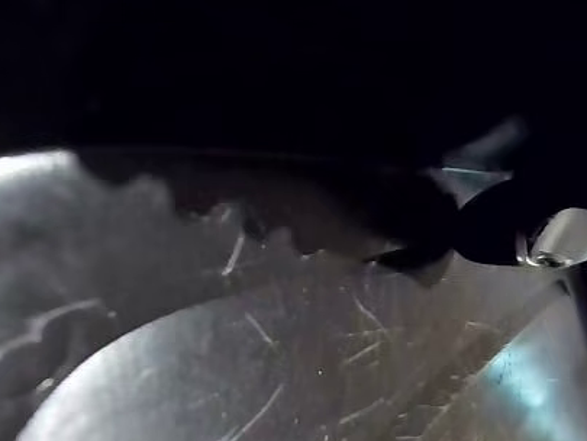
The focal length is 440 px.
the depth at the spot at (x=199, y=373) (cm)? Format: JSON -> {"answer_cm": 8.1}
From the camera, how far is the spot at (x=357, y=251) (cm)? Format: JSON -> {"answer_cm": 10.0}
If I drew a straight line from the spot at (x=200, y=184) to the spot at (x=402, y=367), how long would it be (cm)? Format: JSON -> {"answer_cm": 6.2}
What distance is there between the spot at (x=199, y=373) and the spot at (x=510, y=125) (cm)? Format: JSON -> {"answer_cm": 8.4}
